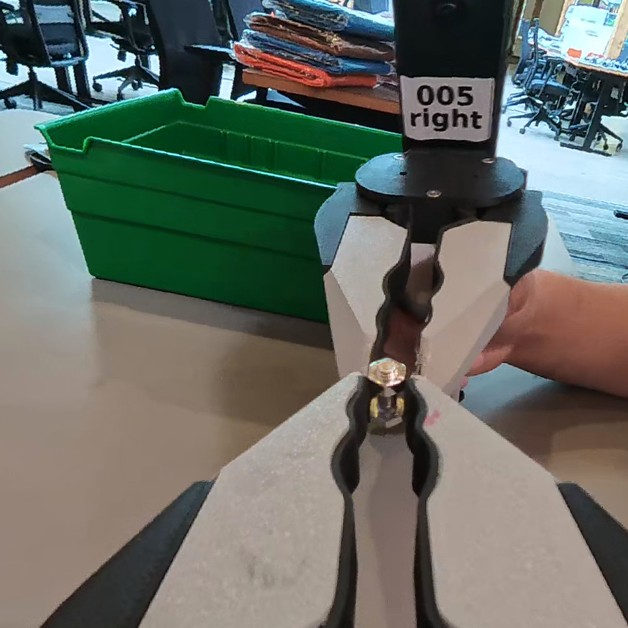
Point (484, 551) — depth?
7 centimeters
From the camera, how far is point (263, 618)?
7 centimeters
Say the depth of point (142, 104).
52 centimeters
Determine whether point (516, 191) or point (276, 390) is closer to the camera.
point (516, 191)
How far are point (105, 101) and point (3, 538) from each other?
490 centimeters
